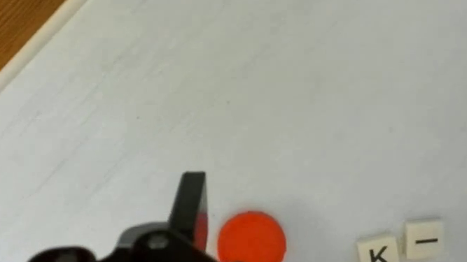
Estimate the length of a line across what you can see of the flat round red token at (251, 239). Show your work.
Actual size: about 3.3 cm
Opposite edges: (218, 231), (286, 249)
Apparent size = sqrt((286 - 218)^2 + (249 - 231)^2) = 70 px
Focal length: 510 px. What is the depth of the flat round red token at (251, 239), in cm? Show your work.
Depth = focal length * actual size / apparent size = 510 * 3.3 / 70 = 24.0 cm
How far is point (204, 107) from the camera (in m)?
0.222
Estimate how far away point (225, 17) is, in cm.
21.3
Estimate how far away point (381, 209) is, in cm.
24.4
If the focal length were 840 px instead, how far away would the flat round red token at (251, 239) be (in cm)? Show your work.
Depth = focal length * actual size / apparent size = 840 * 3.3 / 70 = 39.6 cm
